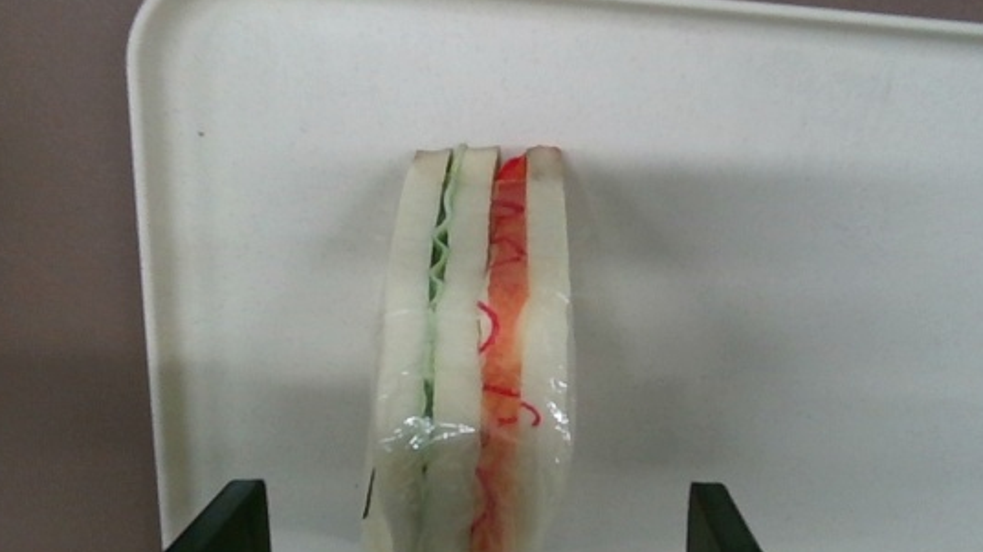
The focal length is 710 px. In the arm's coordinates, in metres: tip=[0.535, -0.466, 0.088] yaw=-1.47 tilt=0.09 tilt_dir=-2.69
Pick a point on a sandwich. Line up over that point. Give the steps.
Sandwich: at (474, 420)
Going straight down, the gripper lands at: (484, 492)
Gap right in the picture ≈ -0.002 m
Gap up in the picture ≈ 0.023 m
Picture right, in the arm's axes = (cos(yaw), sin(yaw)) = (cos(-1.47), sin(-1.47)) = (0.101, -0.995)
Picture up, in the arm's axes = (-sin(yaw), cos(yaw)) = (0.995, 0.101)
Move = gap right * picture right + gap up * picture up = -0.002 * (0.101, -0.995) + 0.023 * (0.995, 0.101) = (0.023, 0.004) m
Goal = tip + move = (0.535, -0.466) + (0.023, 0.004) = (0.558, -0.462) m
Distance to move = sqrt(0.023^2 + 0.004^2) = 0.023 m
Lined up before the move (within 0.02 m)? 0.023 >= 0.02, so no
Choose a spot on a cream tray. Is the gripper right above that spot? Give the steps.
Cream tray: at (826, 276)
Going straight down, the gripper lands at: (484, 492)
Gap right in the picture ≈ 0.114 m
Gap up in the picture ≈ 0.027 m
Picture right, in the arm's axes = (cos(yaw), sin(yaw)) = (cos(-1.47), sin(-1.47)) = (0.101, -0.995)
Picture up, in the arm's axes = (-sin(yaw), cos(yaw)) = (0.995, 0.101)
Move = gap right * picture right + gap up * picture up = 0.114 * (0.101, -0.995) + 0.027 * (0.995, 0.101) = (0.038, -0.111) m
Goal = tip + move = (0.535, -0.466) + (0.038, -0.111) = (0.573, -0.577) m
Distance to move = sqrt(0.038^2 + (-0.111)^2) = 0.117 m
Lined up (within 0.02 m)? 0.117 >= 0.02, so no
